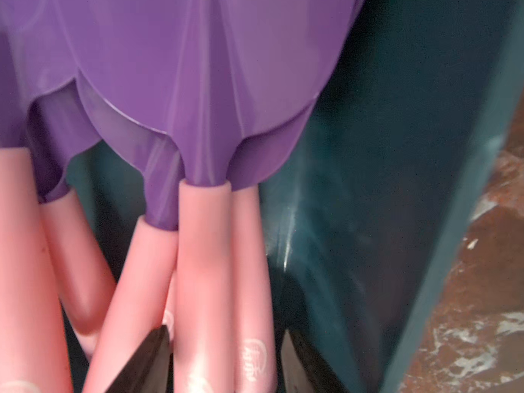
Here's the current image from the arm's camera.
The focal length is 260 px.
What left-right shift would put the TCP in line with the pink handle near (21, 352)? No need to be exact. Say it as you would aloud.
left: six centimetres
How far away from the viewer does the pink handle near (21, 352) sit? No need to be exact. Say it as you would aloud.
eight centimetres
